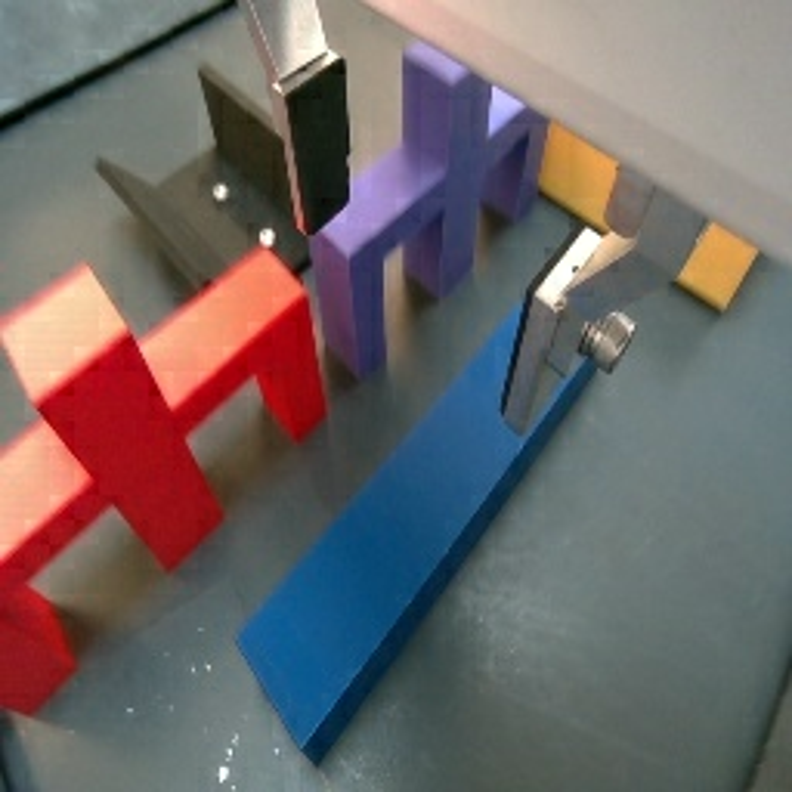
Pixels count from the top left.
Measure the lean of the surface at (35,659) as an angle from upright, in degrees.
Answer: 1 deg
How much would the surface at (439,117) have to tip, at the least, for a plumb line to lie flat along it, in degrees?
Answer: 2 deg
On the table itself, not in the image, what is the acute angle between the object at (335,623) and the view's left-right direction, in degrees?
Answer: 45 deg
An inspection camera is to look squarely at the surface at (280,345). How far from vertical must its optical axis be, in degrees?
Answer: 89 deg
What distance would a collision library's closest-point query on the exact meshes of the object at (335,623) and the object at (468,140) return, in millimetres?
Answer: 49 mm
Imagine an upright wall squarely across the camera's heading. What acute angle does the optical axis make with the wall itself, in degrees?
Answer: 36 deg
